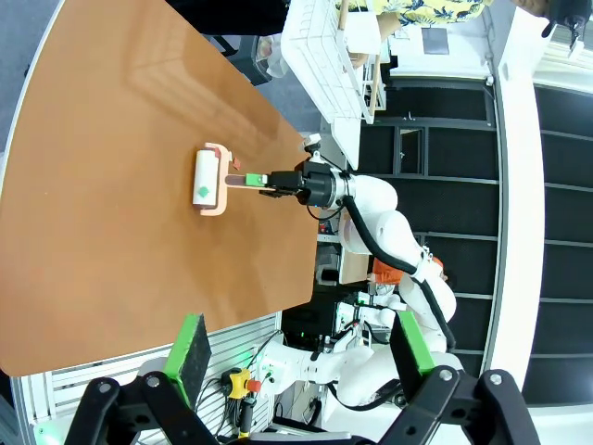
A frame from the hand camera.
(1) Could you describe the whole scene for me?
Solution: The view is turned on its side and shows a large brown tabletop with a white robot arm reaching over it, its gripper closed on a tool with a white roller. Black gripper fingers with green pads poke in at the edge of the frame. Around the table are a white wire rack, someone in a yellow patterned garment, and dark windows set in a white wall.
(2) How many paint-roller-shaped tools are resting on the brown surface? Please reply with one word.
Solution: One
(3) Of pixel (225, 79) and pixel (401, 83), which is a longer way from the camera?
Solution: Pixel (401, 83)
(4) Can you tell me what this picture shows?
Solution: A white robot arm grips a roller-like tool on a brown tabletop, seen sideways from a camera above another gripper's black and green fingers.
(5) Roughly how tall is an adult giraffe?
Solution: About 4.5 to 5.5 metres
(6) Compared with pixel (533, 146), is the table at (94, 139) farther from the camera?
Solution: No
